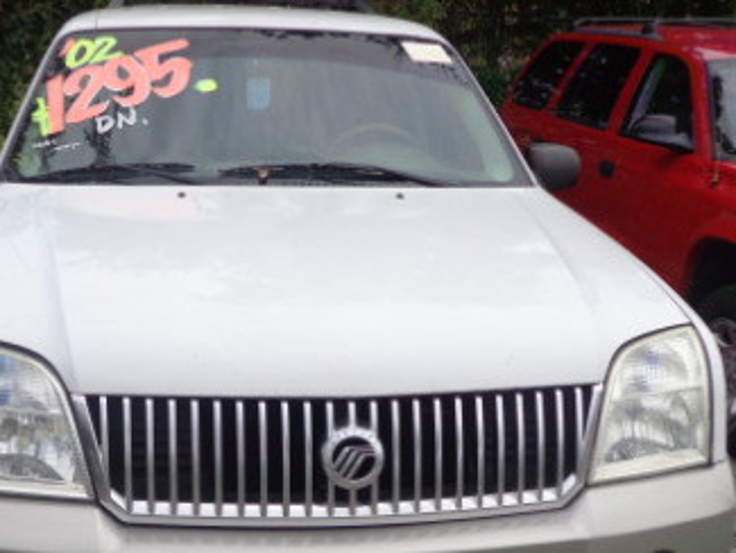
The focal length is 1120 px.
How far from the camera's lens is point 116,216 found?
3090 millimetres

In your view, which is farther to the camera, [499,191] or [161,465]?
[499,191]

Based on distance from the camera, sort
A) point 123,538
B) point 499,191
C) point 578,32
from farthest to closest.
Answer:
1. point 578,32
2. point 499,191
3. point 123,538

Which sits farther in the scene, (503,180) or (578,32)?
(578,32)

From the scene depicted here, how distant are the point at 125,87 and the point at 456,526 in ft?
6.80

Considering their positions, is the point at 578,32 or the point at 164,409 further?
the point at 578,32

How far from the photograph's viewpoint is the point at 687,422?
2637 mm

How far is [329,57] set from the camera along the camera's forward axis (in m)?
4.06

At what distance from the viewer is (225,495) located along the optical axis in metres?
2.26

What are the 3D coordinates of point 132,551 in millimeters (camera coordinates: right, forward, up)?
(-466, 2170, -545)

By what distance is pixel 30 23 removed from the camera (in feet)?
23.2

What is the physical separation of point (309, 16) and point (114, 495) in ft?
8.42

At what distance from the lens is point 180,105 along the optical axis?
3.70 meters

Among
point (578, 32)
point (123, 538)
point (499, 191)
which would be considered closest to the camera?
point (123, 538)

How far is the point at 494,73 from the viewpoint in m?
11.7

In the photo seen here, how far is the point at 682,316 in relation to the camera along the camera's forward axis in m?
2.77

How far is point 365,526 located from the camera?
2.30m

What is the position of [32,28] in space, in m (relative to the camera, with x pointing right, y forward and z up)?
(-2.14, 7.08, 1.59)

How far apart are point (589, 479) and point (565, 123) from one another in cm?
471

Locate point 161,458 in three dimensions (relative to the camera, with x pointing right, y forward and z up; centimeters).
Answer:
(-42, 225, -37)

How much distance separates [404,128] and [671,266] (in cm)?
222

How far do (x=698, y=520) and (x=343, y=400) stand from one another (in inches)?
33.8

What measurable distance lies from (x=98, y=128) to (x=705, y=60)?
347 centimetres
